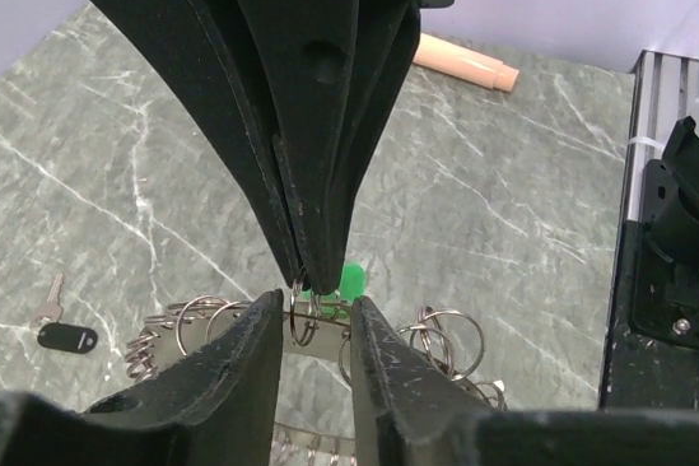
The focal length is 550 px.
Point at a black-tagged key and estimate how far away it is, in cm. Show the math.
Location: (60, 336)
Edges: (39, 333), (95, 342)
Size in pixels = √((95 − 39)² + (342 − 333)²) = 57 px
Physical size ≈ 4.9 cm
Depth = focal length × physical size ÷ size in pixels = 550 × 4.9 ÷ 57 = 47.3 cm
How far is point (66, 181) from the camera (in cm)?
55.1
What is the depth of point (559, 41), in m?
0.683
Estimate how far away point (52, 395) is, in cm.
42.3
